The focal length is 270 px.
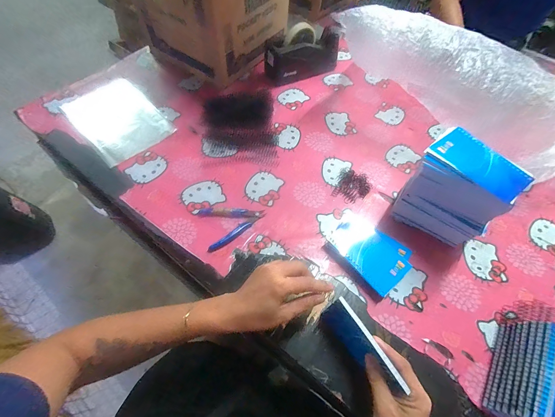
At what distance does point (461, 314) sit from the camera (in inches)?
17.73

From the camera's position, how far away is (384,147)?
647mm

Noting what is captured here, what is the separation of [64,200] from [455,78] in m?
1.892

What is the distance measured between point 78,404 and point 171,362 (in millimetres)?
913

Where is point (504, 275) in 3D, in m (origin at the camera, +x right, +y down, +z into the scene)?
(0.418, 0.124, 0.490)

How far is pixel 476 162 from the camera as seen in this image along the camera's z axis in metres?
0.410

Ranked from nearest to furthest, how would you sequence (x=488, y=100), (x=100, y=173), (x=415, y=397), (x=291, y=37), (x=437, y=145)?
(x=415, y=397) < (x=437, y=145) < (x=488, y=100) < (x=100, y=173) < (x=291, y=37)

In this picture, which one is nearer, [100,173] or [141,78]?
[100,173]

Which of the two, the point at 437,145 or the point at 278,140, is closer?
the point at 437,145

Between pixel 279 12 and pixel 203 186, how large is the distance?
0.578 m

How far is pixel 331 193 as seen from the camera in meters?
0.566

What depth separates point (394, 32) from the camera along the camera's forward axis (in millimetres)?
506

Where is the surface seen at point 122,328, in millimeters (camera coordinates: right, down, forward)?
(-203, 157, 348)

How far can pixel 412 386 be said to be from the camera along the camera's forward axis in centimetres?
32.4

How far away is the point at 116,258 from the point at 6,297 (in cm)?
52.8

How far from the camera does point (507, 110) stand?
19.51 inches

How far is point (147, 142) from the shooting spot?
0.610 metres

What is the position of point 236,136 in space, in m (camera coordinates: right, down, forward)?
(-0.097, -0.169, 0.629)

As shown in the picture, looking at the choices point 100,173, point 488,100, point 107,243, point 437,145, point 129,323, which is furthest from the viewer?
point 107,243

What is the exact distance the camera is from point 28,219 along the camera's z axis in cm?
132.4

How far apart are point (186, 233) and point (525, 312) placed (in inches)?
22.43

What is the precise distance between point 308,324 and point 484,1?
3.876ft

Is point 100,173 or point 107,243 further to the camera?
point 107,243
